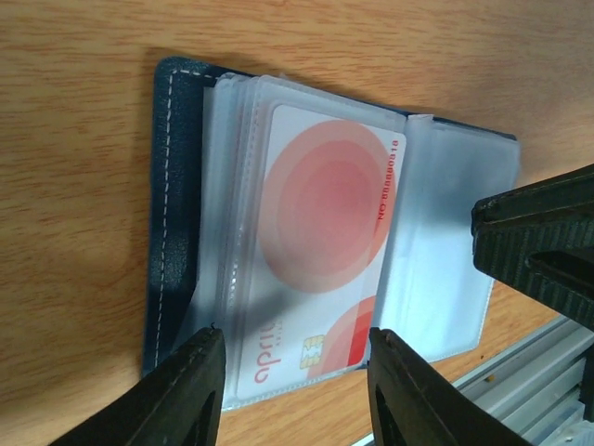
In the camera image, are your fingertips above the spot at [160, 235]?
no
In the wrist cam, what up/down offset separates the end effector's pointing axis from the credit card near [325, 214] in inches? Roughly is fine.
1in up
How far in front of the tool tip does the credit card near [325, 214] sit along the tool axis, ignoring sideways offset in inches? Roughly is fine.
1in
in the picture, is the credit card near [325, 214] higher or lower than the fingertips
higher
